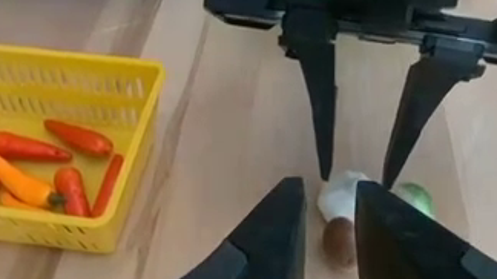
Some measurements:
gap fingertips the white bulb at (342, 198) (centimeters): 17.8
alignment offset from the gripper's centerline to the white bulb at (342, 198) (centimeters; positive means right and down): [2.1, 8.9]
